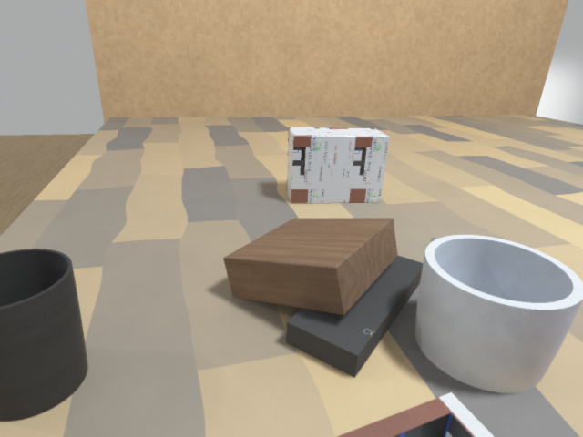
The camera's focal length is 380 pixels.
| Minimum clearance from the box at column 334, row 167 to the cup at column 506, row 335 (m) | 0.165 |
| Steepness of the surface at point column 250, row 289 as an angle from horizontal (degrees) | 90 |
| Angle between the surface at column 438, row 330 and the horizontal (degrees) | 86 |
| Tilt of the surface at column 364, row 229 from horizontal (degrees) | 15 |
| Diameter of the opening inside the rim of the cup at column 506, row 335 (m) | 0.057 |
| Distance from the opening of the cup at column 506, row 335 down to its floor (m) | 0.041 |
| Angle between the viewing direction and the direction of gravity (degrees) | 66 |
